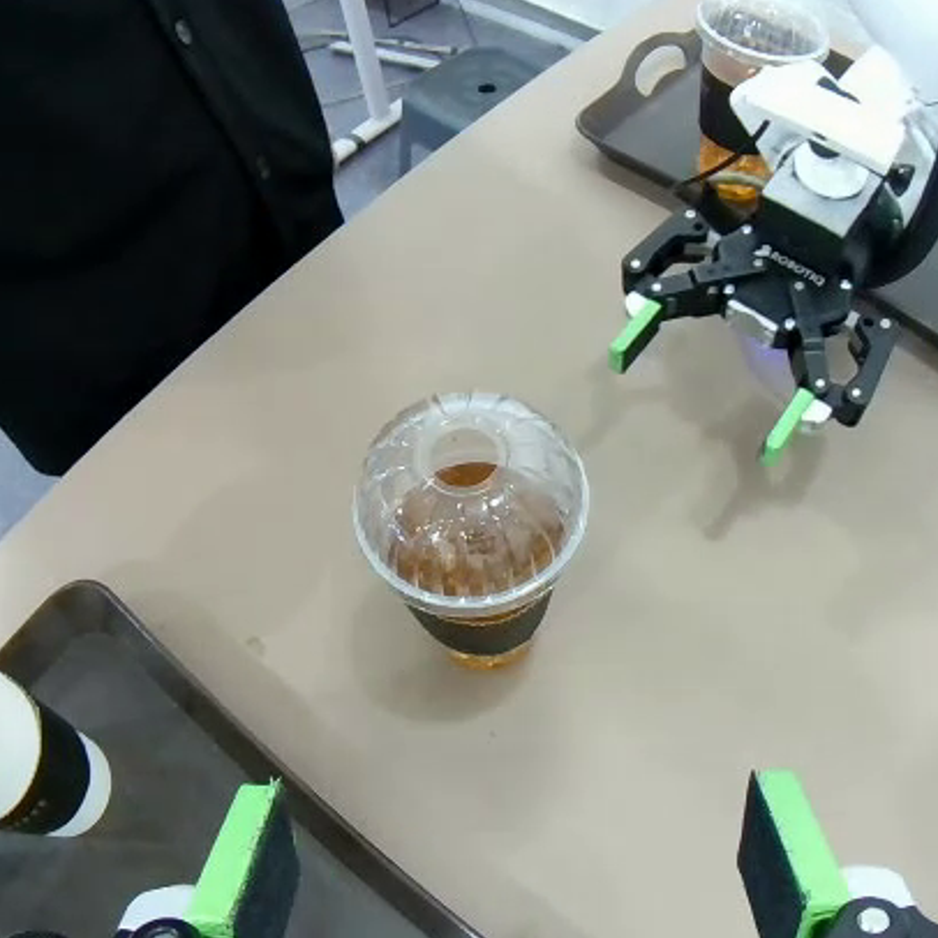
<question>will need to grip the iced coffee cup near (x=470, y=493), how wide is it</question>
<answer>About 3.3 inches</answer>
